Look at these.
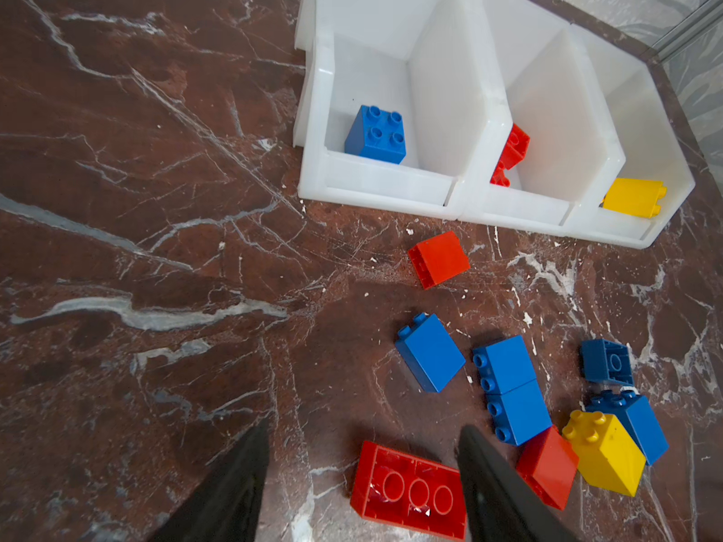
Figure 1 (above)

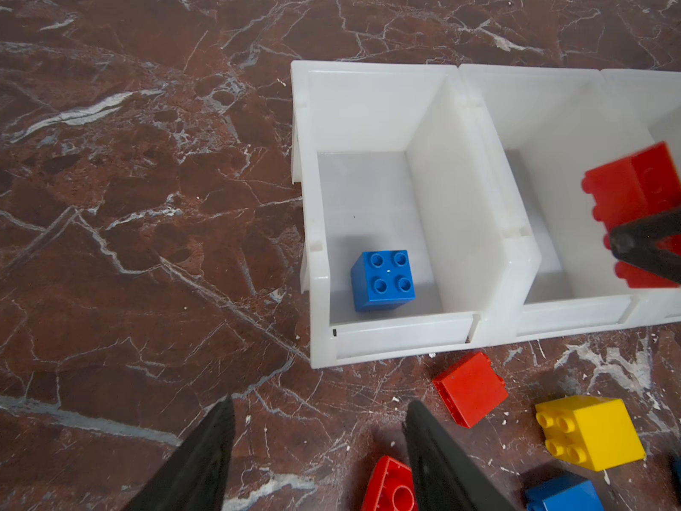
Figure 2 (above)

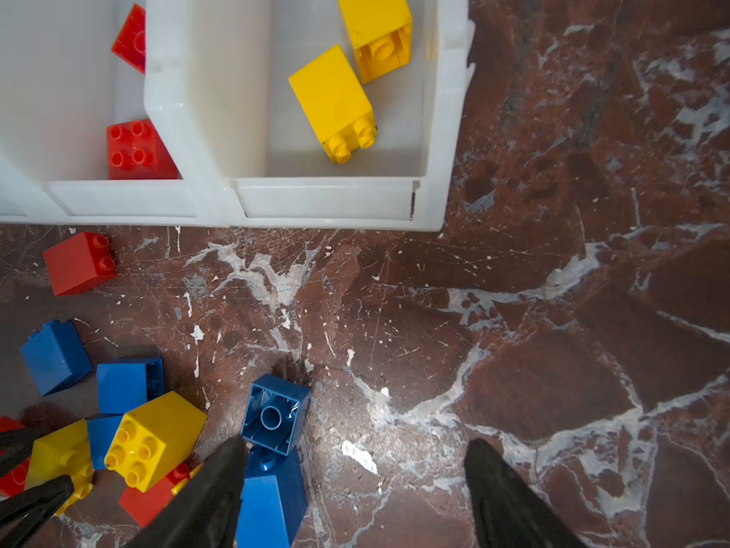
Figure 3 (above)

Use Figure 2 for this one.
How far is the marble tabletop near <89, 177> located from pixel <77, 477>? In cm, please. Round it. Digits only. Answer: 20
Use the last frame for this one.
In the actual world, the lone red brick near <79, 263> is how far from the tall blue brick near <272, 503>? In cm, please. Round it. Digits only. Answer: 20
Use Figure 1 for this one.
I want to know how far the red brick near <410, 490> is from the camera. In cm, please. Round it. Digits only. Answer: 17
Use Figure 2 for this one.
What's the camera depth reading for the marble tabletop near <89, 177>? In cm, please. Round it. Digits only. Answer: 22
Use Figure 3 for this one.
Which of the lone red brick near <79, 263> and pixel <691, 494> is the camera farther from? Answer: lone red brick near <79, 263>
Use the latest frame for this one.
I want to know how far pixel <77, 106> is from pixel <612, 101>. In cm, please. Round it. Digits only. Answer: 32
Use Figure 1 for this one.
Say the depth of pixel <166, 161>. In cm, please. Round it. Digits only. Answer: 19
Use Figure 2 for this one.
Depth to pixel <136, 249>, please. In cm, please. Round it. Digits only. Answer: 21
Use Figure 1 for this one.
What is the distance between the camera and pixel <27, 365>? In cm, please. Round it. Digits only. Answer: 14
